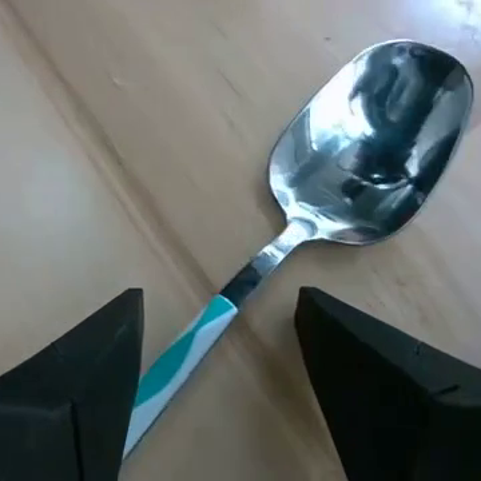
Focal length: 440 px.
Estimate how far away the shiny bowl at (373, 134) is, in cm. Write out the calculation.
Actual span ≈ 10.2 cm
Edges: (140, 379), (457, 62)
Apparent span = √((457 - 140)² + (379 - 62)²) = 448 px
Depth = focal length · actual span / apparent span = 440 · 10.2 / 448 = 10.0 cm
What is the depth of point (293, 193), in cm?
10.2
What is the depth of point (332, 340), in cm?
8.9
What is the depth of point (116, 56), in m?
0.134
